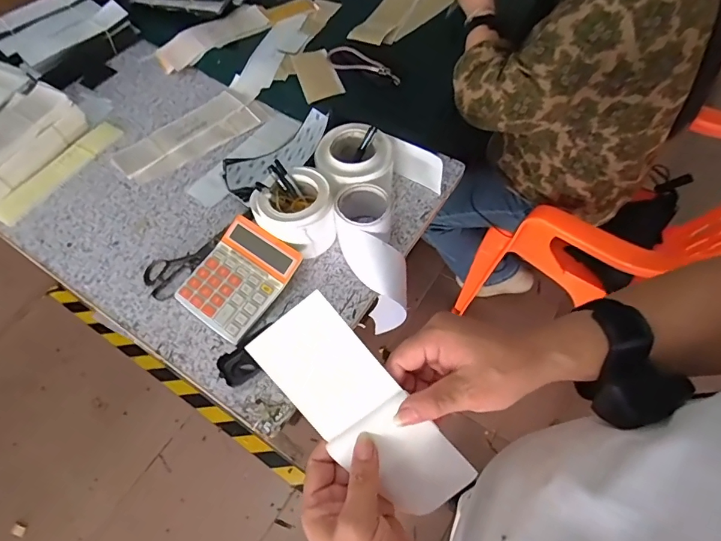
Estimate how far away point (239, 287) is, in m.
0.68
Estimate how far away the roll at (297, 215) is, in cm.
72.5
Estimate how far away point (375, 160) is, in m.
0.71
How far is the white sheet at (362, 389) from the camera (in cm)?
34.7
